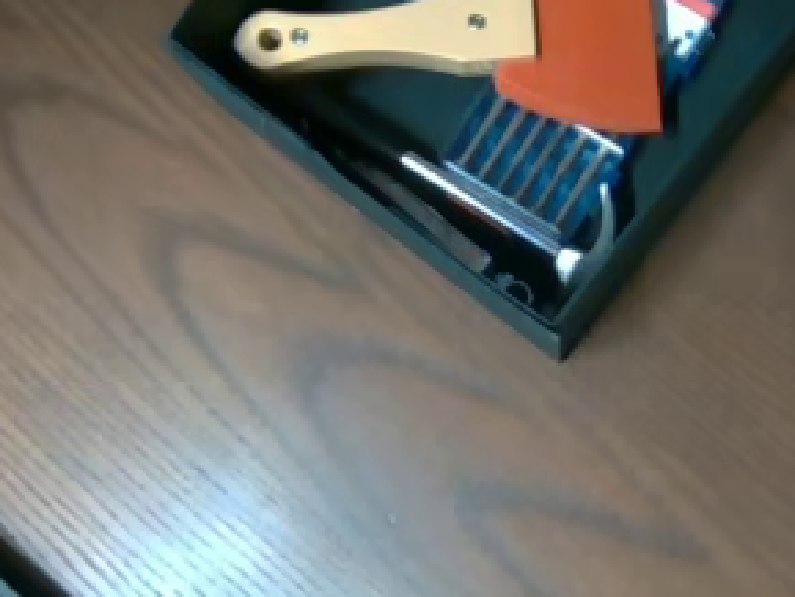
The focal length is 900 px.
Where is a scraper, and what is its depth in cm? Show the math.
Location: (548, 26)
Opposite edges: (237, 38), (656, 38)
Size in pixels = 656 - 237 = 419 px
Physical size: about 17.7 cm
Depth = focal length * physical size / size in pixels = 900 * 17.7 / 419 = 38.0 cm
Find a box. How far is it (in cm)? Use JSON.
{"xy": [339, 119], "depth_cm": 40.1}
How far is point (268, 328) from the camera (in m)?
0.421
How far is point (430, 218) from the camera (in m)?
0.399
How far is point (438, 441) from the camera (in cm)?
40.9
